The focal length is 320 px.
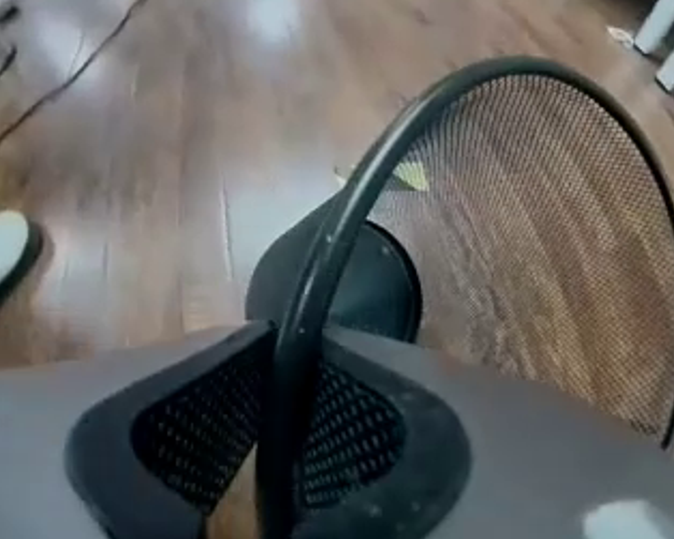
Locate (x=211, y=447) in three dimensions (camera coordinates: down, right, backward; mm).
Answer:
(54, -34, -90)

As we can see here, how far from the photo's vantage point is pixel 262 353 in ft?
0.355

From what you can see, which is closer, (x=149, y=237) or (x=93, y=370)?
(x=93, y=370)

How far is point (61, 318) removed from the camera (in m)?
0.340

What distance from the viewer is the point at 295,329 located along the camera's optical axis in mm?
108

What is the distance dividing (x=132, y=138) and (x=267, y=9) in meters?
0.408

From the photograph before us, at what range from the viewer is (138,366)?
0.076 m

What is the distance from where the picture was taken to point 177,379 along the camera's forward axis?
0.076 m

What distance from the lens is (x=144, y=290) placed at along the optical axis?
36.4 cm

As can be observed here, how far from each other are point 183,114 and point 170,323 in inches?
12.65

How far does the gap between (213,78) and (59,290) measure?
0.417 m

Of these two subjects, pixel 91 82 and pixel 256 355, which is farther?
pixel 91 82

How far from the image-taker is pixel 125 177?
1.306 feet

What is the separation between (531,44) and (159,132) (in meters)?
0.795

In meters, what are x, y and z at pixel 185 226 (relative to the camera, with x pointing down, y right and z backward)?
(-0.048, -0.194, -0.390)

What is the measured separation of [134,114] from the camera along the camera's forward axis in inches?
16.81
